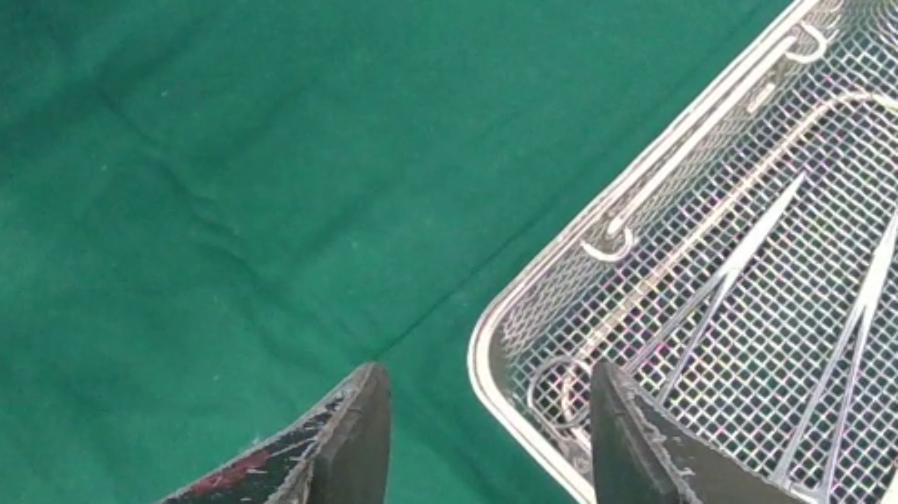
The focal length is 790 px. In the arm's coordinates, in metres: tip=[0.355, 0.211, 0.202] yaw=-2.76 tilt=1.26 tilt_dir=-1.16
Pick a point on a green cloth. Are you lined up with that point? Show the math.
Green cloth: pixel (348, 40)
Where the gripper would land if lowered straight down: (535, 497)
Error right in the picture ≈ -0.093 m
Error up in the picture ≈ 0.224 m
Picture right, in the arm's axes = (cos(yaw), sin(yaw)) = (cos(-2.76), sin(-2.76)) = (-0.928, -0.372)
Picture up, in the arm's axes = (-sin(yaw), cos(yaw)) = (0.372, -0.928)
Move = error right × picture right + error up × picture up = -0.093 × (-0.928, -0.372) + 0.224 × (0.372, -0.928) = (0.170, -0.173) m
Target = tip + move = (0.355, 0.211) + (0.170, -0.173) = (0.525, 0.038) m
Distance to move = √(0.170² + (-0.173)²) = 0.243 m
Lined up (within 0.02 m)? 0.243 ≥ 0.02, so no
